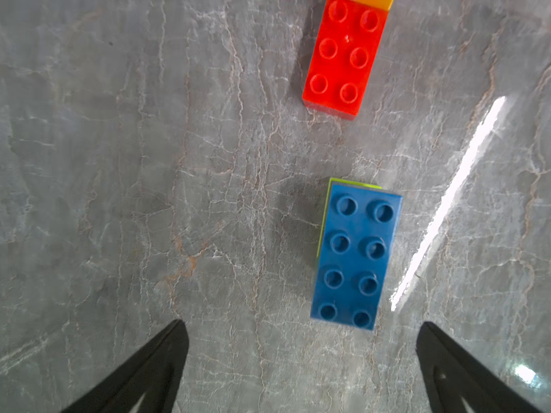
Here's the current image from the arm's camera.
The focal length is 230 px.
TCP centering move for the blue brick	26 mm to the right, 28 mm up
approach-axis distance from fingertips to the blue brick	24 mm
